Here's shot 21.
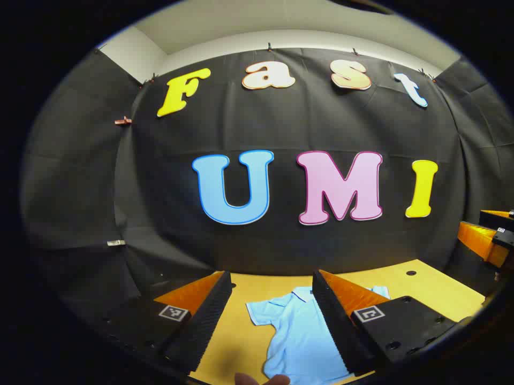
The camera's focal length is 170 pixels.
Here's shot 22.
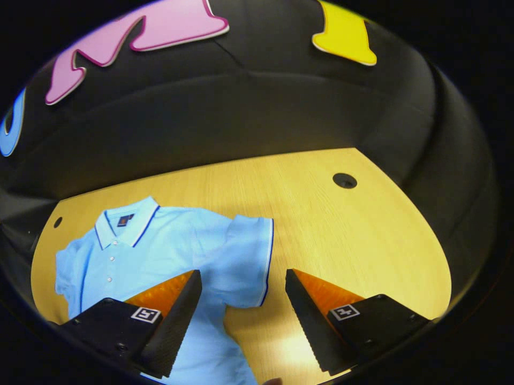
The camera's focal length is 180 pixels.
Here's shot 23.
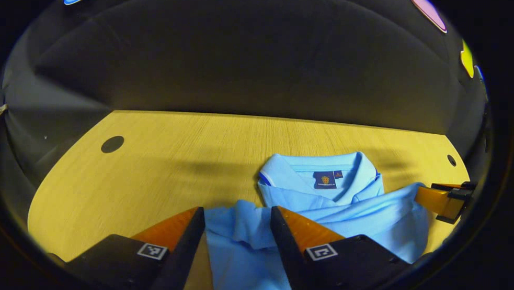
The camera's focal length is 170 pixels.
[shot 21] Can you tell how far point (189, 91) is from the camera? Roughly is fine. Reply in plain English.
69 cm, roughly.
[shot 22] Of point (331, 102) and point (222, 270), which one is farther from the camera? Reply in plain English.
Point (331, 102) lies farther out.
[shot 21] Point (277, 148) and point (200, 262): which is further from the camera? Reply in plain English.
Probably point (200, 262).
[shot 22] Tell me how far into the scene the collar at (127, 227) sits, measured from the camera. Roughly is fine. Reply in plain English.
26 cm from the camera.
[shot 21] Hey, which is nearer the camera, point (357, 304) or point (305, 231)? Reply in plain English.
Point (357, 304) is nearer the lens.
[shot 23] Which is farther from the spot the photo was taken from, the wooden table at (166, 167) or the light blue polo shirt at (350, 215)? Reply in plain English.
Looks like the wooden table.
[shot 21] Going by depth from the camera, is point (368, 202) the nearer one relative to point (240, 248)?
Yes.
